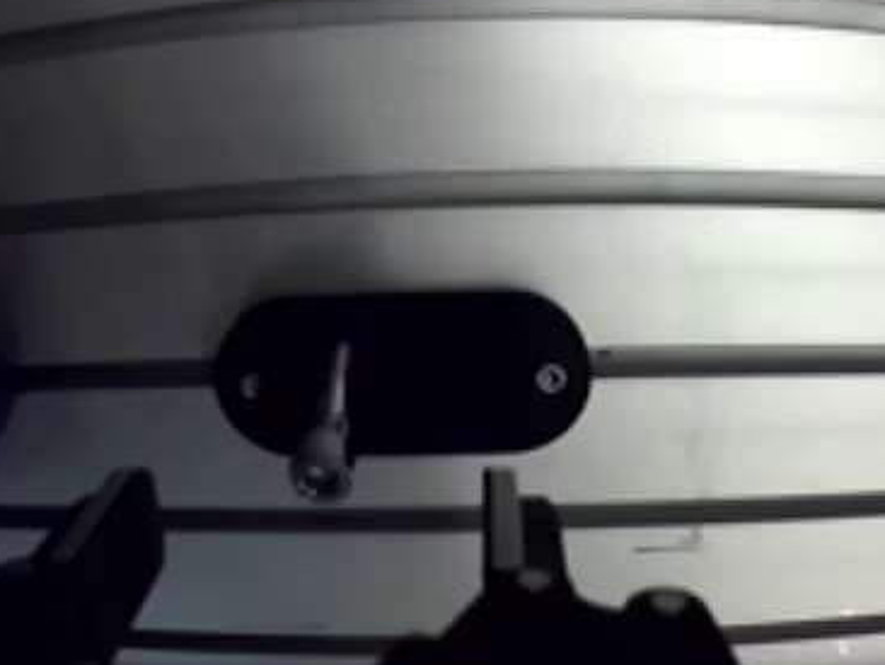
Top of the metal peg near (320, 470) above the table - 5.6 centimetres.
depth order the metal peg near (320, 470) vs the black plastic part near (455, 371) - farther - The black plastic part.
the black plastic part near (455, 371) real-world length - 10.4 centimetres.
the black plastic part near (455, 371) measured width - 4.4 centimetres.
